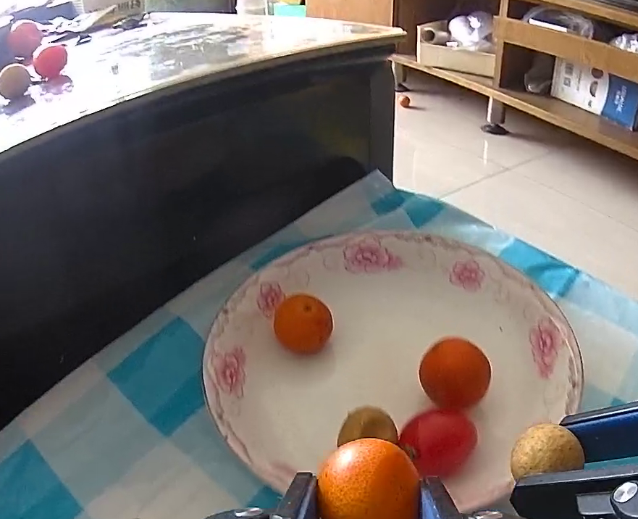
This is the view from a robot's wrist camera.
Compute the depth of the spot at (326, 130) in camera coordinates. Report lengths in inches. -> 14.3
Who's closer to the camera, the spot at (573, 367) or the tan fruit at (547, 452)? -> tan fruit at (547, 452)
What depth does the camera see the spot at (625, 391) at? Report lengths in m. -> 0.256
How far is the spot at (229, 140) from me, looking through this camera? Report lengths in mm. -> 314
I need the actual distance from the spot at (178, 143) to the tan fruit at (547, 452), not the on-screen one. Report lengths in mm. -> 242
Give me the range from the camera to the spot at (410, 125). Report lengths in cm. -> 136.1
